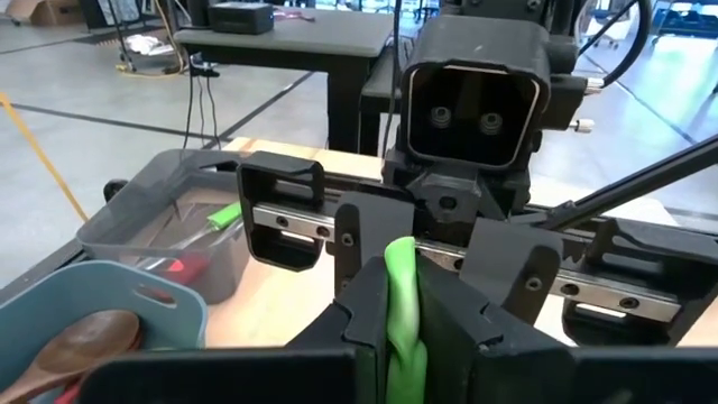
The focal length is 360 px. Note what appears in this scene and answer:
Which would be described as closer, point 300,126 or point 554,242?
point 554,242

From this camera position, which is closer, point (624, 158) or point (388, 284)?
point (388, 284)

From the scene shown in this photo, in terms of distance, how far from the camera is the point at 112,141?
8.310 ft

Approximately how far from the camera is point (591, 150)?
8.797ft

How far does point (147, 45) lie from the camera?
13.497ft

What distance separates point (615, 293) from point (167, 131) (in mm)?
3052

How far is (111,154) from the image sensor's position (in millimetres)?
2382

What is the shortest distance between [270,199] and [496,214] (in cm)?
10.0

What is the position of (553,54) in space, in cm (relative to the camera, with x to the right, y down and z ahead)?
(7.2, -5.7, 13.6)

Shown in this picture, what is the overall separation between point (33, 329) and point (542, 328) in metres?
0.45

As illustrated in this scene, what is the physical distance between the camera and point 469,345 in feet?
0.20

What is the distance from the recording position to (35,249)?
1.62 meters

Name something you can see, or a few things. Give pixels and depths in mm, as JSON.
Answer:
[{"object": "green blade", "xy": [405, 320], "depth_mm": 84}, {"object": "green spatula", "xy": [401, 294], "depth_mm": 88}]

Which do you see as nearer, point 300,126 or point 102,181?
point 102,181

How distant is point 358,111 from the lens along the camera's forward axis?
81.6 centimetres

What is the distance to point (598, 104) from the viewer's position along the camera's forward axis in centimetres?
346.2

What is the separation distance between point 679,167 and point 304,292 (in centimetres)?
42.1

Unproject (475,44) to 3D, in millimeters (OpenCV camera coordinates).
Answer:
(39, -56, 125)
